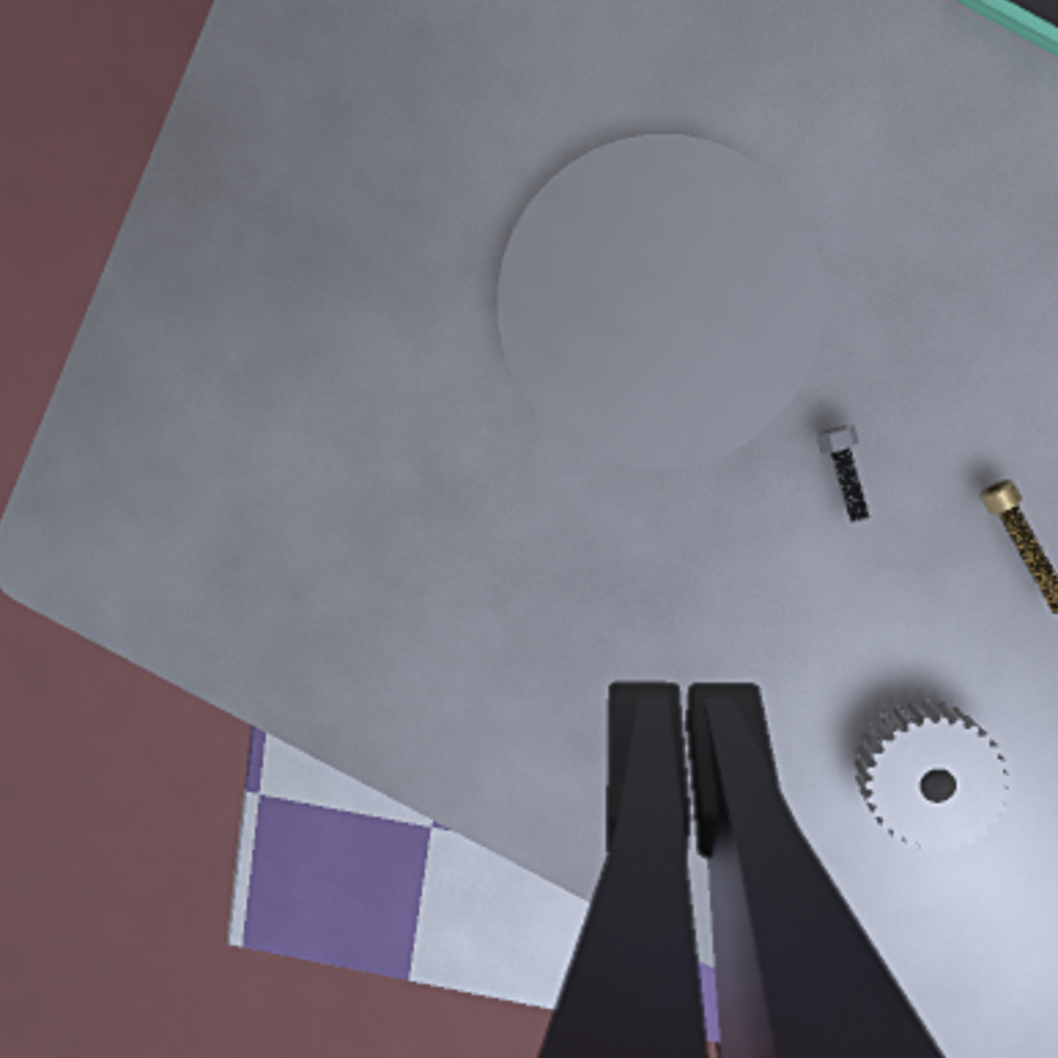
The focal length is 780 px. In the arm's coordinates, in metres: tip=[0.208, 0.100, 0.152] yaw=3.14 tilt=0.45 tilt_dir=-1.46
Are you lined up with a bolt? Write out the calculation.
Bolt: pixel (845, 470)
Going straight down, the gripper lands at: (668, 553)
Gap right in the picture ~ 0.048 m
Gap up in the picture ~ 0.026 m
Picture right, in the arm's axes = (cos(yaw), sin(yaw)) = (cos(3.14), sin(3.14)) = (-1.000, 0.002)
Picture up, in the arm's axes = (-sin(yaw), cos(yaw)) = (-0.002, -1.000)
Move = gap right * picture right + gap up * picture up = 0.048 * (-1.000, 0.002) + 0.026 * (-0.002, -1.000) = (-0.048, -0.026) m
New position = tip + move = (0.208, 0.100) + (-0.048, -0.026) = (0.160, 0.074) m
Length of the move = sqrt((-0.048)**2 + (-0.026)**2) = 0.055 m
Lined up (within 0.02 m)? 0.055 >= 0.02, so no
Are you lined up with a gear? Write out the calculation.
Gear: pixel (944, 793)
Going straight down, the gripper lands at: (668, 553)
Gap right in the picture ~ 0.078 m
Gap up in the picture ~ -0.065 m
Picture right, in the arm's axes = (cos(yaw), sin(yaw)) = (cos(3.14), sin(3.14)) = (-1.000, 0.002)
Picture up, in the arm's axes = (-sin(yaw), cos(yaw)) = (-0.002, -1.000)
Move = gap right * picture right + gap up * picture up = 0.078 * (-1.000, 0.002) + (-0.065) * (-0.002, -1.000) = (-0.078, 0.065) m
New position = tip + move = (0.208, 0.100) + (-0.078, 0.065) = (0.130, 0.165) m
Length of the move = sqrt((-0.078)**2 + 0.065**2) = 0.102 m
Lined up (within 0.02 m)? 0.102 >= 0.02, so no
